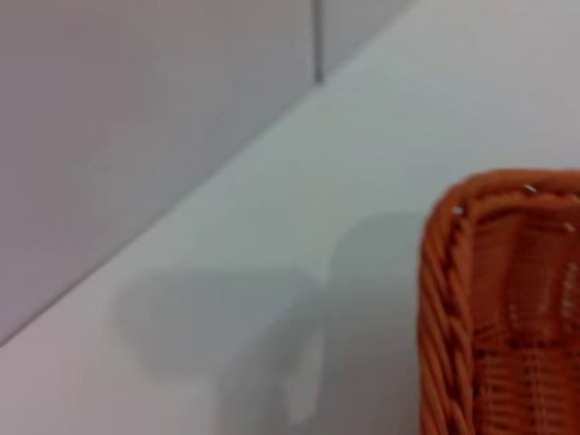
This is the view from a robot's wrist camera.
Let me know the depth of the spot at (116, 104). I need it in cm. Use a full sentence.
The camera is separated from the spot at (116, 104) by 26.7 centimeters.
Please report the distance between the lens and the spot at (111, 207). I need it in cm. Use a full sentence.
In camera coordinates, the spot at (111, 207) has a depth of 31.3 centimeters.
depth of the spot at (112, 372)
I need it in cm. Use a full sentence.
From the lens, the spot at (112, 372) is about 31.1 centimeters away.
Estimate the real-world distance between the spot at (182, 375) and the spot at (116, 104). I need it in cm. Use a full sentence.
The distance separating the spot at (182, 375) and the spot at (116, 104) is roughly 15.0 centimeters.
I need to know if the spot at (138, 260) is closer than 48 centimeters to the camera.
Yep
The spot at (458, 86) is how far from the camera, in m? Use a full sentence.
In this image, the depth of the spot at (458, 86) is roughly 0.408 meters.
